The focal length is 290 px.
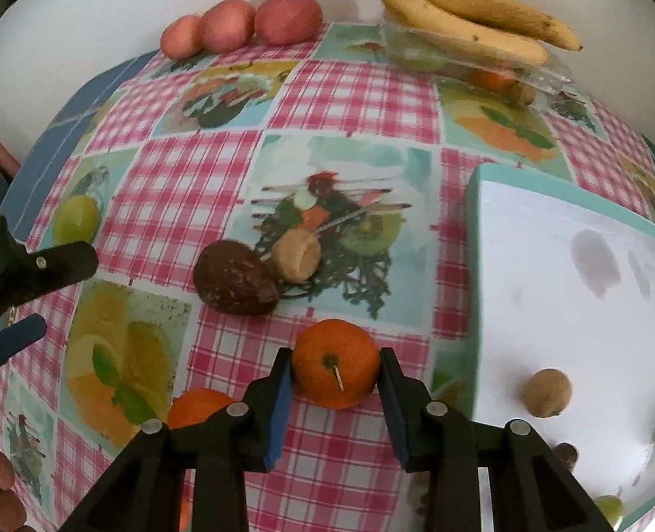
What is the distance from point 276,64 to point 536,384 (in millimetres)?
311

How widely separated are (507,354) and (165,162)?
25.5 cm

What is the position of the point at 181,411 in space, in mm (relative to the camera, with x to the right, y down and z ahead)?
(-61, 59, 96)

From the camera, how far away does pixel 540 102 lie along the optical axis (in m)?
0.199

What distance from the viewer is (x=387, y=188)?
15.7cm

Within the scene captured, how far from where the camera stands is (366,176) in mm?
160

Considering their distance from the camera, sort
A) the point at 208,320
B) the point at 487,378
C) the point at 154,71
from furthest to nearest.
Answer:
the point at 154,71 > the point at 208,320 > the point at 487,378

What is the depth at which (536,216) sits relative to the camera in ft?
0.456

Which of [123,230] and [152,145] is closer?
[123,230]

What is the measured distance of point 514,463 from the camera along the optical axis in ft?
0.156

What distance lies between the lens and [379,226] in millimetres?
149

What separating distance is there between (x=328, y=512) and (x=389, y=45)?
0.318 m

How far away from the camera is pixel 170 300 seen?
0.143 m

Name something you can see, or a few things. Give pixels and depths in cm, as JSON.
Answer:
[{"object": "teal-rimmed white tray", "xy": [477, 243], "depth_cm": 11.0}, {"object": "dark brown fruit", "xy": [235, 284], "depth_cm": 12.0}, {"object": "orange", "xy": [330, 377], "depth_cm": 9.7}, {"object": "tan round fruit", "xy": [296, 256], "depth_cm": 12.7}]

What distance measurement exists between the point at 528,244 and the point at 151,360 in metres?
0.223

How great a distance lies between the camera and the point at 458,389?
0.115 metres

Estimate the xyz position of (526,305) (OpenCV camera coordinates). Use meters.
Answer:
(0.105, 0.019, 0.122)

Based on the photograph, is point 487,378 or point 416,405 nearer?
point 416,405
